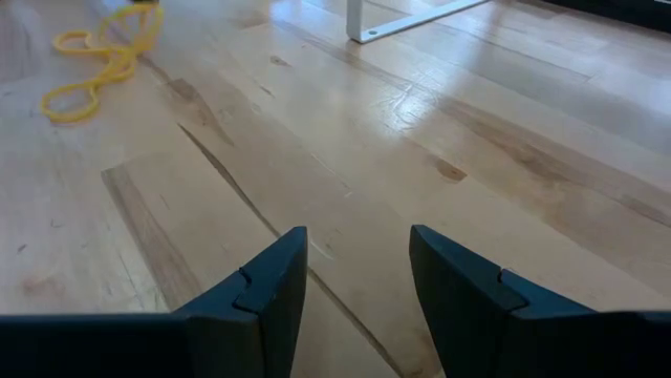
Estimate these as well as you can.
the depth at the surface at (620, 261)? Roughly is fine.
13 centimeters
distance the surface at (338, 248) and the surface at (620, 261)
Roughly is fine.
10 centimeters
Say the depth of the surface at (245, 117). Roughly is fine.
19 centimeters
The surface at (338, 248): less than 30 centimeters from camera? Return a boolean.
true
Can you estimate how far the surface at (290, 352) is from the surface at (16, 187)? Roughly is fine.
15 centimeters
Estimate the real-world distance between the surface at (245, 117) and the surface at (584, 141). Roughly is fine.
18 centimeters
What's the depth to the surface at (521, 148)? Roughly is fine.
17 centimeters
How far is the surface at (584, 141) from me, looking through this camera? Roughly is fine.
18 centimeters
